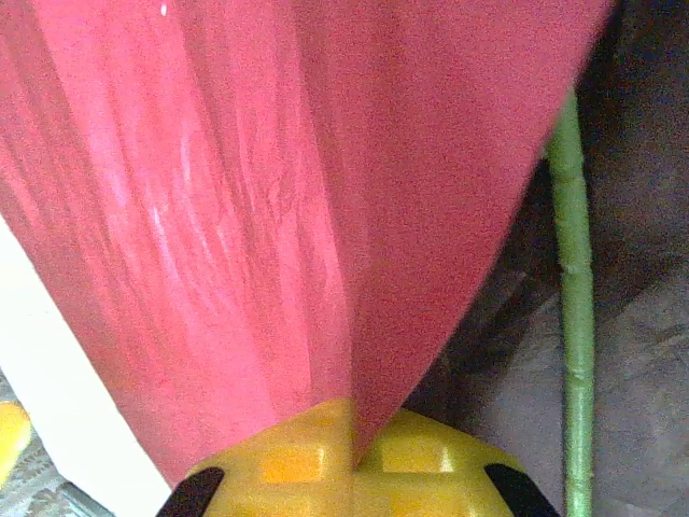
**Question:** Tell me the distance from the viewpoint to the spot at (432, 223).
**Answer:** 9.0 cm

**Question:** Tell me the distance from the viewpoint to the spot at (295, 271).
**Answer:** 11.8 cm

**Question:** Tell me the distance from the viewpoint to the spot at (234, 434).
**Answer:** 17.2 cm

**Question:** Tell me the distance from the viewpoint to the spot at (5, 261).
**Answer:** 32.5 cm

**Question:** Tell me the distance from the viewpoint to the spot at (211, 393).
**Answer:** 17.2 cm

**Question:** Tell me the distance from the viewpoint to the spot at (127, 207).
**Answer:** 16.1 cm

